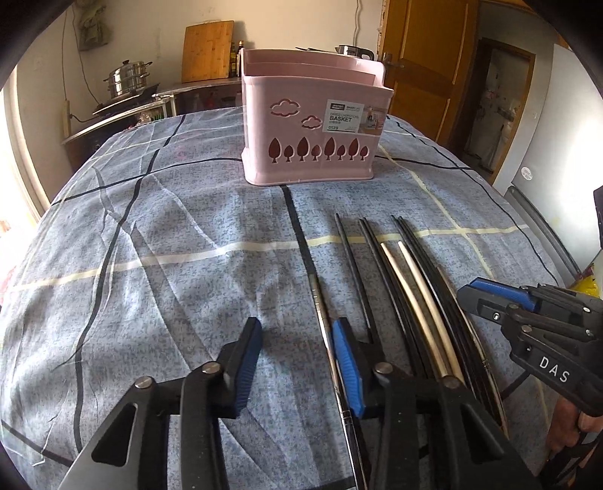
> Kindly provide the distance between the blue speckled tablecloth at pixel [169, 264] and the spot at [296, 80]. [centimetres] Roughly is fine. Spell it out.
Eighteen centimetres
> Q: distance between the spot at [158, 344] and the spot at [461, 150], in centimetres? Roughly is fine. Spell it out.
Three hundred sixty-six centimetres
> camera to the blue speckled tablecloth at pixel [169, 264] distance pls
[centimetres] Roughly is fine. Spell it out.
Fifteen centimetres
